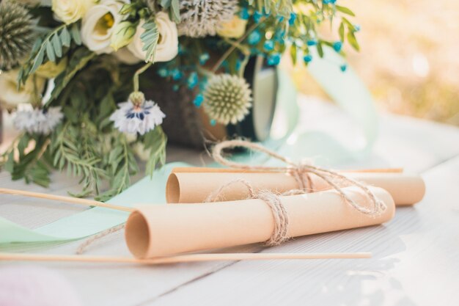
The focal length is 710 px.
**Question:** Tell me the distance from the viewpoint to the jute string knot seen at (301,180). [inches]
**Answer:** 24.5

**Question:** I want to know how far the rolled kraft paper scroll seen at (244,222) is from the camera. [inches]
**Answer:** 21.1

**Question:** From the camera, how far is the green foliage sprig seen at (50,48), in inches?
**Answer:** 24.5

